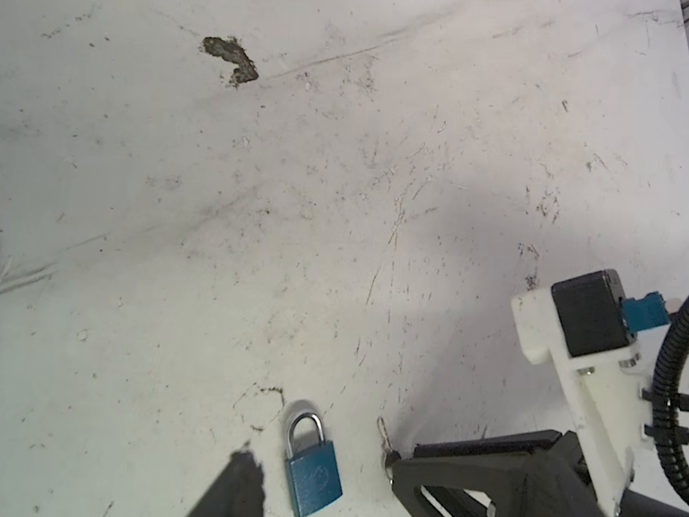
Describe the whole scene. A worn white surface with scratches, dark marks and a chipped patch fills most of the view. A blue padlock with a silver shackle lies near the bottom. Black gripper fingers and a white mount with a black cable come in from the bottom and right, and one finger is at a small metal object that looks like a key.
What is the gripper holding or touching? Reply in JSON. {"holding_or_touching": "small metal object that looks like a key"}
What's the camera's distance to the point at [636, 87] in cm? Answer in JSON. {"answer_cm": 50.2}
Work out how far the point at [636, 87] is from the key at [386, 446]. I need it in cm. Answer in JSON. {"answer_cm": 44.7}
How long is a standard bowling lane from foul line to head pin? It is 60 feet, or about 18.3 metres, long.
Is the camera more than 73 cm away from the key at [386, 446]? Answer in JSON. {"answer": false}
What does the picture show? A blue padlock lies on a scuffed white surface, with a black gripper beside it holding what looks like a small key.
